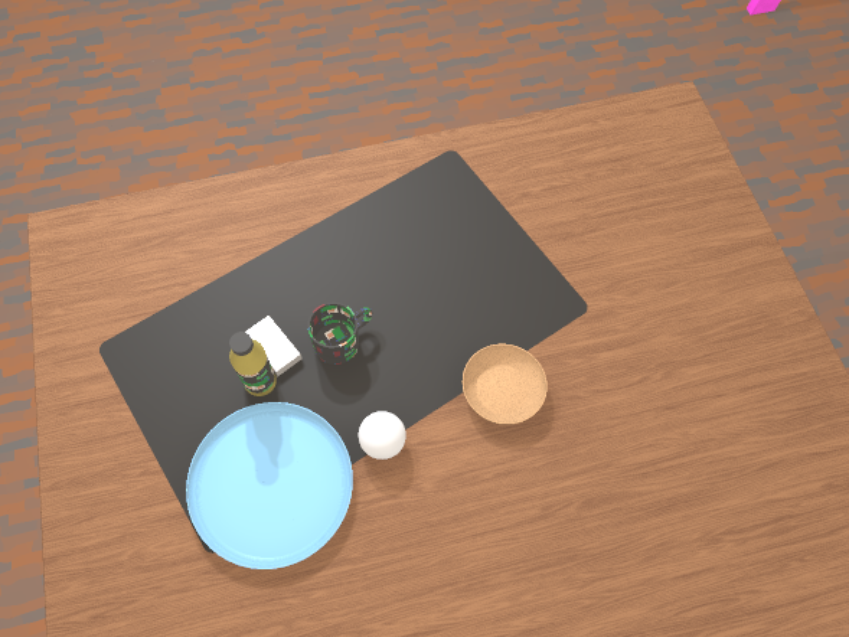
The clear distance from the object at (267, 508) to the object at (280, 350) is 1.9 inches.
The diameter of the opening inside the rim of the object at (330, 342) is 2.7 inches.
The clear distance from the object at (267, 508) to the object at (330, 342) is 3.3 inches.
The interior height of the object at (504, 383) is 1.1 inches.
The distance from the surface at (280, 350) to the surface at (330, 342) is 3.1 inches.
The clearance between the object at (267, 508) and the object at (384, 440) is 0.8 inches.
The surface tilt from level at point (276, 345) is 0°.
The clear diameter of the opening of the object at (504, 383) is 4.8 inches.
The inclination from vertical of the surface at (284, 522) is 90°.
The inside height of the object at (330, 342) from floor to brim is 2.6 inches.
